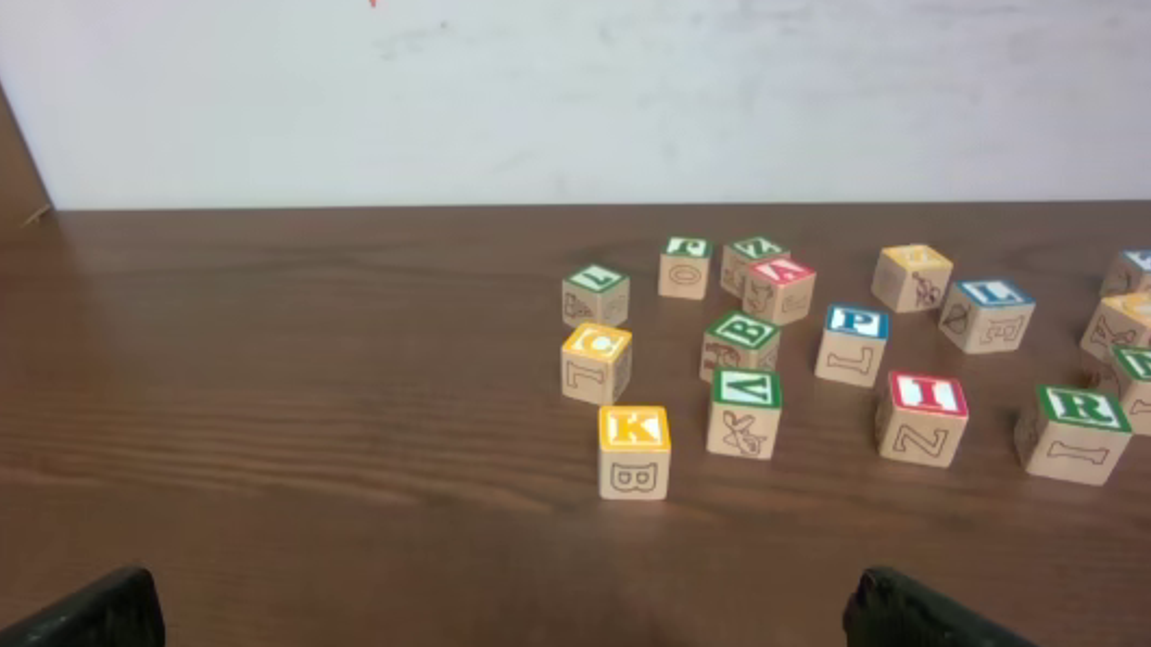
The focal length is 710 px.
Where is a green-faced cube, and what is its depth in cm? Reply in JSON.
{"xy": [1073, 426], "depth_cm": 29.4}
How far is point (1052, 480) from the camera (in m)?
0.309
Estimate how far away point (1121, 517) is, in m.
0.290
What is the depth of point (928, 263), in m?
0.416
